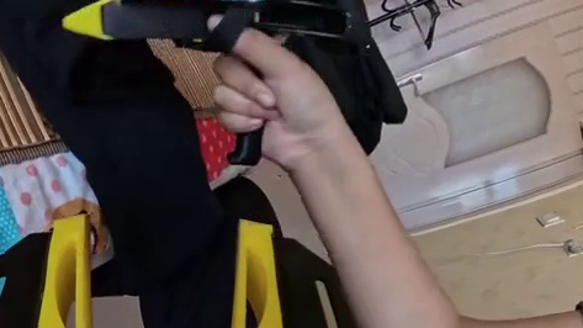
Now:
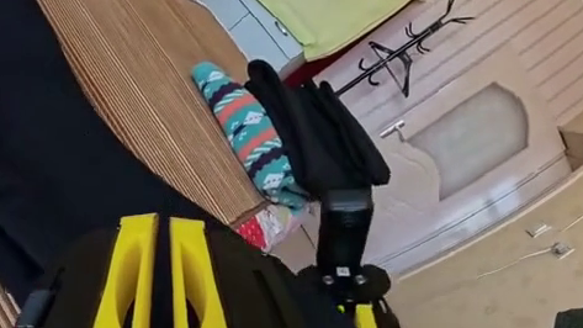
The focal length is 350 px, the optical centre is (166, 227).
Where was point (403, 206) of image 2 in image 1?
[403, 164]
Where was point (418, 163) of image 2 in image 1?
[428, 121]
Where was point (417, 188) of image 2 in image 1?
[422, 148]
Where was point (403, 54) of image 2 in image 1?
[432, 4]
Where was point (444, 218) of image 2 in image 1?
[445, 187]
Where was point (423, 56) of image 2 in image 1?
[453, 10]
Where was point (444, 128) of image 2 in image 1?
[462, 92]
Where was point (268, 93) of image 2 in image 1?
out of view
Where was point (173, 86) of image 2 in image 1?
out of view
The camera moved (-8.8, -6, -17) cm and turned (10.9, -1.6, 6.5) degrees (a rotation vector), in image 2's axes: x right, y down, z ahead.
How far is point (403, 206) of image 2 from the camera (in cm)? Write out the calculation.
Match in image 1: (403, 164)
Lens distortion: too large to triangulate
Depth ≈ 225.9 cm
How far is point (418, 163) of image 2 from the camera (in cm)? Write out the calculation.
Match in image 1: (428, 121)
Lens distortion: too large to triangulate
Depth ≈ 209.9 cm
